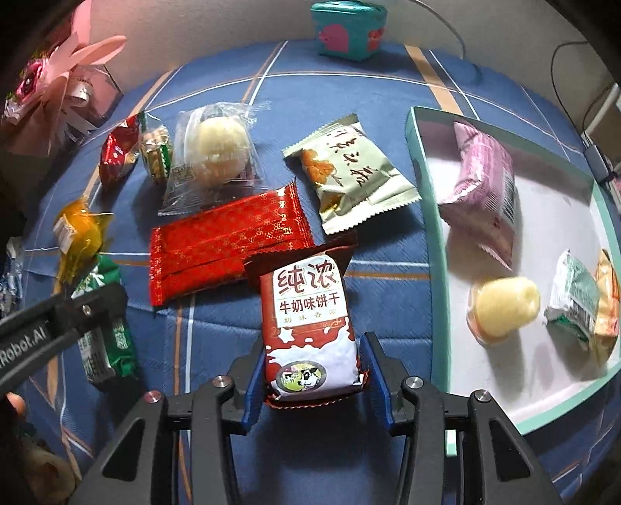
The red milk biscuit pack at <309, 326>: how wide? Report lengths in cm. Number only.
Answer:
3.9
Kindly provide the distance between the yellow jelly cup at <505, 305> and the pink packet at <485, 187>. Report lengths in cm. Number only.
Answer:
6.8
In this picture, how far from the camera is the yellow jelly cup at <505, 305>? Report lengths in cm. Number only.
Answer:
9.8
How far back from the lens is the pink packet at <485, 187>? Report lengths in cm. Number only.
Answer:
10.7
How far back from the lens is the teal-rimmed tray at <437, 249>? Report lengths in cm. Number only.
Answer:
11.8
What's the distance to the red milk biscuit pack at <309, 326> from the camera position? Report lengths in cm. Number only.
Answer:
9.9
